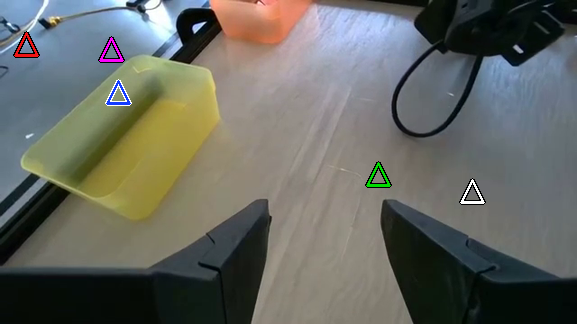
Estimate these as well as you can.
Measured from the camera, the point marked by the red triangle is 2222mm away.
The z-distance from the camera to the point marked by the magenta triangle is 2090mm.
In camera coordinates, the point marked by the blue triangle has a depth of 359mm.
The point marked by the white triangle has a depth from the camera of 294mm.
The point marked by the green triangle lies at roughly 316mm from the camera.
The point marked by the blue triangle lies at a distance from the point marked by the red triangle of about 2734mm.
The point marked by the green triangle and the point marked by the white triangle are 94mm apart.
